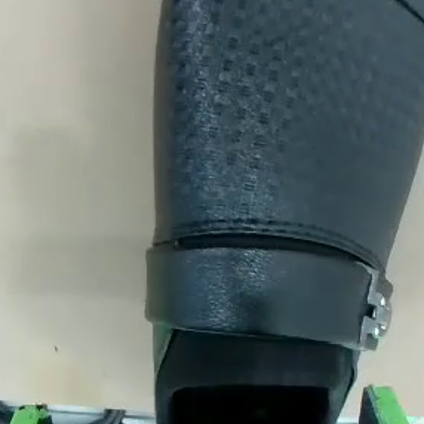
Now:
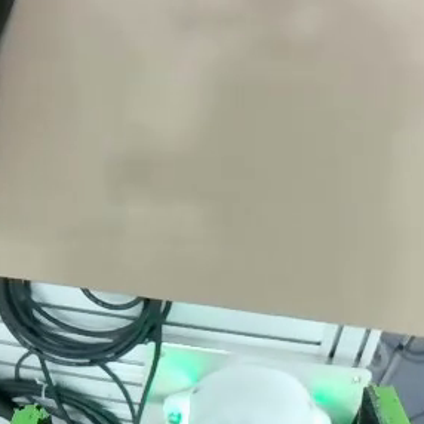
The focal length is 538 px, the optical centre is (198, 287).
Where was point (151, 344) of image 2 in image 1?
hidden
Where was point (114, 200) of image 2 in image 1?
out of view
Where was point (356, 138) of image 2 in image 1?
out of view
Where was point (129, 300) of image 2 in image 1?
hidden
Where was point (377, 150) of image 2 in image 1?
out of view
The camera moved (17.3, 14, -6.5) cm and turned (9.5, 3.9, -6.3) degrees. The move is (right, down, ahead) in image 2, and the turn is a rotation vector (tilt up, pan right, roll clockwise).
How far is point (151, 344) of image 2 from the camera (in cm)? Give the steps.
Same point in image 1: hidden, so can't triangulate
Depth ≈ 55.5 cm
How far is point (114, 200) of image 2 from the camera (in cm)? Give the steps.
Same point in image 1: out of view, so can't triangulate
Depth ≈ 32.2 cm
